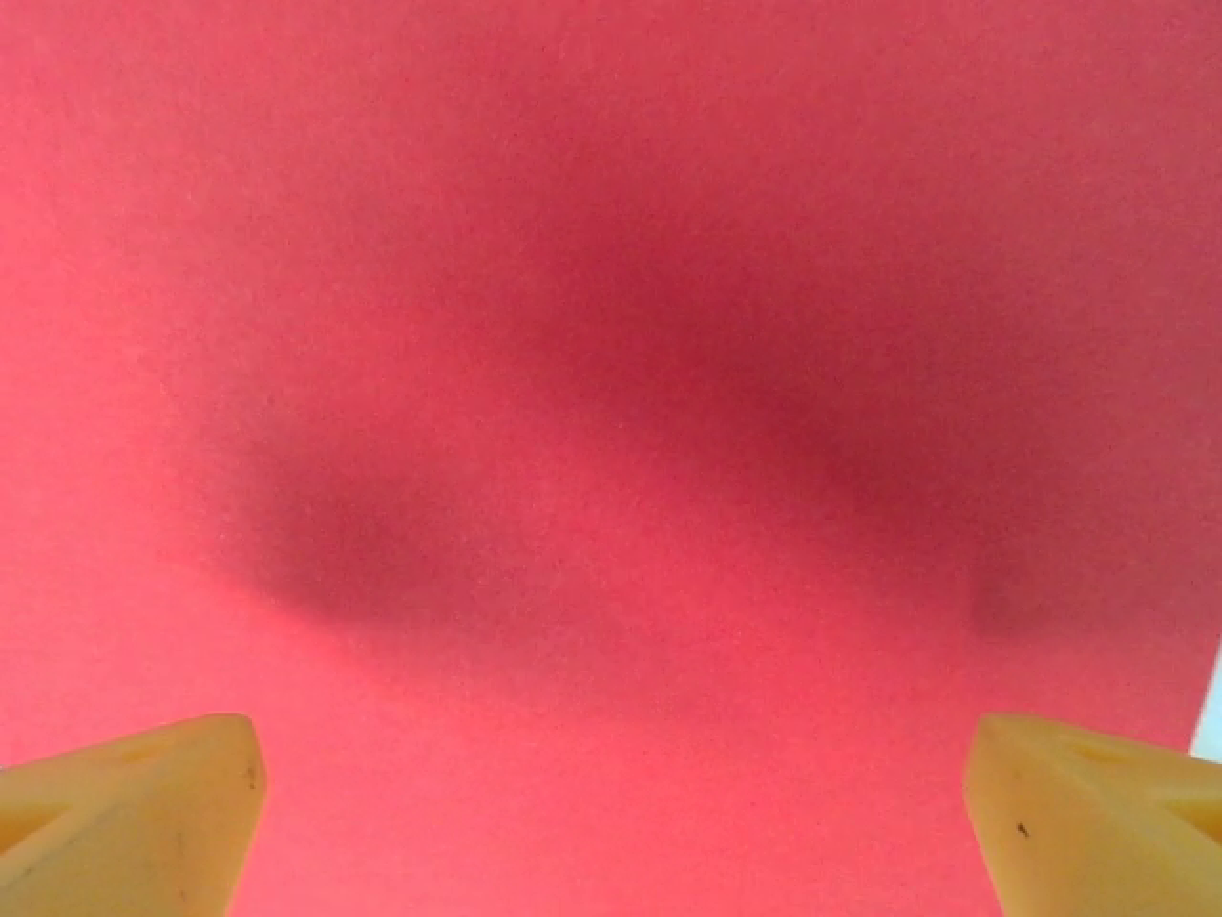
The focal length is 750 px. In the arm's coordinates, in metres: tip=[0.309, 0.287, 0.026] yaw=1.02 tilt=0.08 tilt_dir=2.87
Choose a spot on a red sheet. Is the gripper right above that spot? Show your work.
Red sheet: at (608, 415)
Going straight down, the gripper lands at: (618, 661)
Gap right in the image ≈ -0.001 m
Gap up in the image ≈ 0.038 m
Image right, in the arm's axes = (cos(yaw), sin(yaw)) = (cos(1.02), sin(1.02)) = (0.523, 0.852)
Image up, in the arm's axes = (-sin(yaw), cos(yaw)) = (-0.852, 0.523)
Move = gap right × image right + gap up × image up = -0.001 × (0.523, 0.852) + 0.038 × (-0.852, 0.523) = (-0.033, 0.019) m
Goal = tip + move = (0.309, 0.287) + (-0.033, 0.019) = (0.276, 0.306) m
Distance to move = √((-0.033)² + 0.019²) = 0.038 m
Lined up (within 0.02 m)? 0.038 ≥ 0.02, so no
